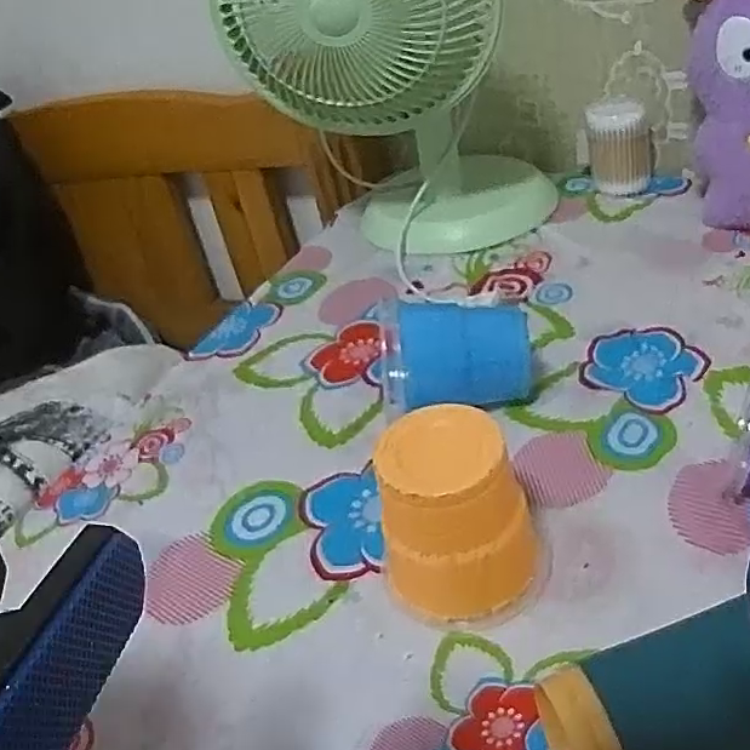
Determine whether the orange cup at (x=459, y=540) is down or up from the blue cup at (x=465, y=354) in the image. down
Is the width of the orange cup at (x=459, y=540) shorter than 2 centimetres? nope
